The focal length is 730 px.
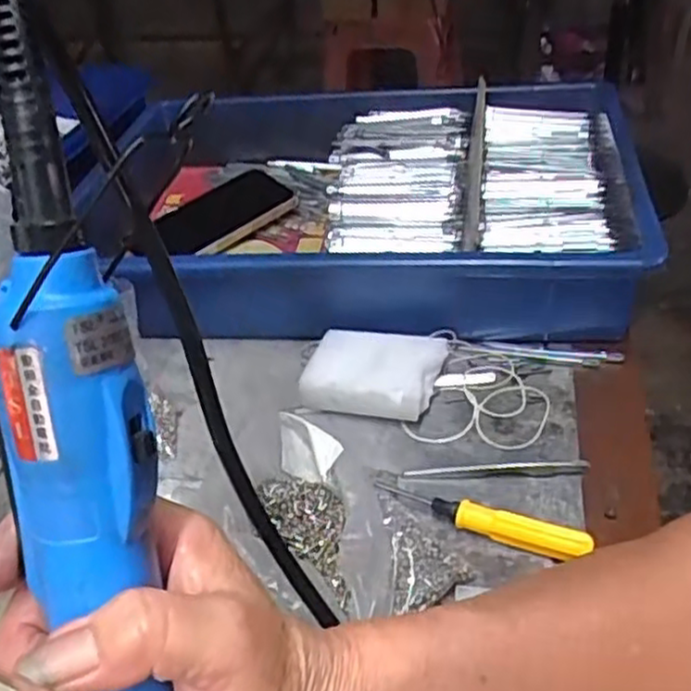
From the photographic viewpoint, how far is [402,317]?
50.1cm

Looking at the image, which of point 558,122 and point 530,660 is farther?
point 558,122

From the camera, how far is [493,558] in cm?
37.6

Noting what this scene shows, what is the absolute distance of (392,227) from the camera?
540mm

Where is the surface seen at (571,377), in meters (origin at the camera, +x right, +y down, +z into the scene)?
(0.142, 0.020, 0.461)

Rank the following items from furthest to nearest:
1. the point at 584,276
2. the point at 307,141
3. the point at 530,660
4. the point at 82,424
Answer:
1. the point at 307,141
2. the point at 584,276
3. the point at 530,660
4. the point at 82,424

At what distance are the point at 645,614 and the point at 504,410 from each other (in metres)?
0.195

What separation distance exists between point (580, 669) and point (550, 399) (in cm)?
21.6

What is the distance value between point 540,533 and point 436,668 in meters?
0.140

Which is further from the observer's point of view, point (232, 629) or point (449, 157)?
point (449, 157)

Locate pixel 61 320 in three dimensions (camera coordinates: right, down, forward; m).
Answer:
(-0.070, -0.006, 0.181)

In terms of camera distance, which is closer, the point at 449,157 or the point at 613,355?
the point at 613,355

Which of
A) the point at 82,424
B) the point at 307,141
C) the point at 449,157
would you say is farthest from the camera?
the point at 307,141

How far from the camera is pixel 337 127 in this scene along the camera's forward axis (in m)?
0.667

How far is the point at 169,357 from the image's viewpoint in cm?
52.1

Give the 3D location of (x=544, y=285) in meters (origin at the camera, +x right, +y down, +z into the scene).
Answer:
(0.121, -0.036, 0.446)

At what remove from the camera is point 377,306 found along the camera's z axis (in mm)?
493

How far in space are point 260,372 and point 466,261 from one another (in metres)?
0.158

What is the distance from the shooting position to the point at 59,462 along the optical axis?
19.0cm

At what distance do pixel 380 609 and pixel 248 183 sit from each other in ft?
1.384

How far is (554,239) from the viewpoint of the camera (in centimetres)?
48.3

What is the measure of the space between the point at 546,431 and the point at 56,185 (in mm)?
328

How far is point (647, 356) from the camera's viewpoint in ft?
4.067
